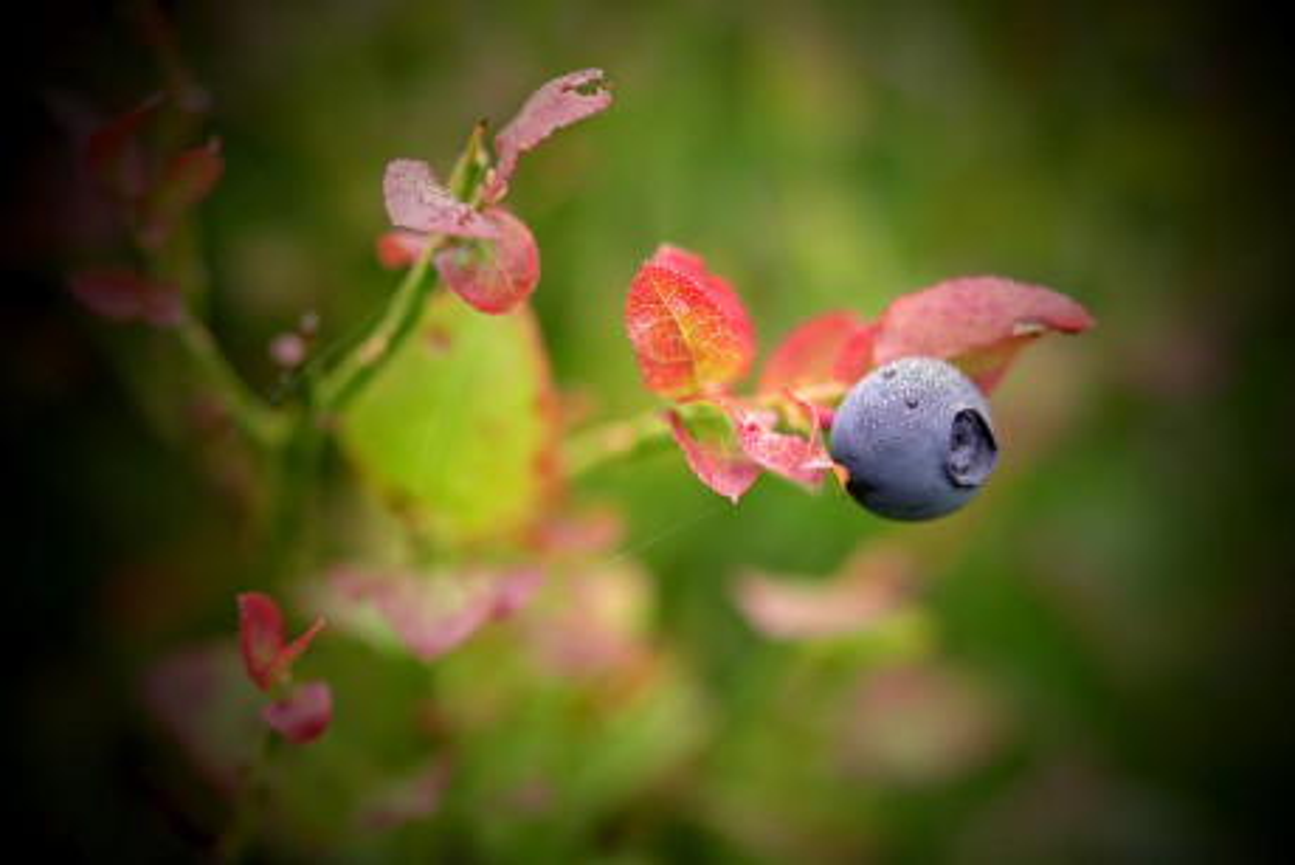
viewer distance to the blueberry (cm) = 8
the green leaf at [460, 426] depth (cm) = 10
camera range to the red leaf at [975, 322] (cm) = 9
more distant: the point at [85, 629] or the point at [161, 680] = point at [85, 629]
